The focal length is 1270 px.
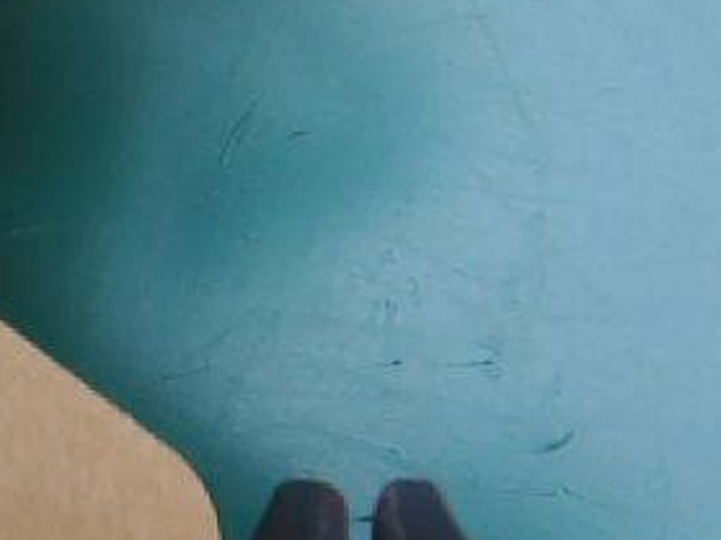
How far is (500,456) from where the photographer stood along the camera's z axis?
279mm

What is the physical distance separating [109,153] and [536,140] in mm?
100

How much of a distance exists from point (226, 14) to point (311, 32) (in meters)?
0.021

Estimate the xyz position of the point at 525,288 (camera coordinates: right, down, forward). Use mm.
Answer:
(37, 4, 286)

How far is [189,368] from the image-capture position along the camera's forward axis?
0.289 metres

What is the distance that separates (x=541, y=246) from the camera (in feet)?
0.942

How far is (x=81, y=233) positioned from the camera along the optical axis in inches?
11.69

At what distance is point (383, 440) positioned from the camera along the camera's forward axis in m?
0.282

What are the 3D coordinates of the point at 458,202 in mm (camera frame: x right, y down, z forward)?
(22, -15, 291)

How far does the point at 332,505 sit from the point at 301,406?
17.1 centimetres

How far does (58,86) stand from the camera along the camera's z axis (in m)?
0.305

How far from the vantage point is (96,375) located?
29.1cm

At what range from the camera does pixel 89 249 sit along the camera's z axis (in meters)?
0.296

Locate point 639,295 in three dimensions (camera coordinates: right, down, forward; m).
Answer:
(0.062, 0.006, 0.283)

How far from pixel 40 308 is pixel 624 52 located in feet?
0.482

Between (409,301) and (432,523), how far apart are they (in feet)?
0.585

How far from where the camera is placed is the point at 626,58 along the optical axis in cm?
29.4

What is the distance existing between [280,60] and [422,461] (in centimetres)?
9.9
